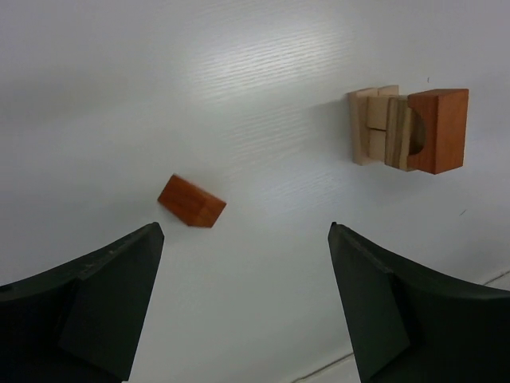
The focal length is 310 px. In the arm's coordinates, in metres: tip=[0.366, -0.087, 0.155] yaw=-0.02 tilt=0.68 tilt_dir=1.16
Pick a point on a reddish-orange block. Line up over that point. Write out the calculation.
Reddish-orange block: at (197, 207)
Where the gripper would land: (202, 173)
Gap right in the image ≈ -0.009 m
Gap up in the image ≈ -0.024 m
Image right, in the arm's axes = (cos(yaw), sin(yaw)) = (cos(-0.02), sin(-0.02)) = (1.000, -0.020)
Image up, in the arm's axes = (-sin(yaw), cos(yaw)) = (0.020, 1.000)
Move = gap right · image right + gap up · image up = -0.009 · (1.000, -0.020) + (-0.024) · (0.020, 1.000) = (-0.009, -0.024) m
New position = tip + move = (0.366, -0.087) + (-0.009, -0.024) = (0.357, -0.111) m
Length of the move = √((-0.009)² + (-0.024)²) = 0.026 m
Lined up already (within 0.02 m)? 0.026 ≥ 0.02, so no
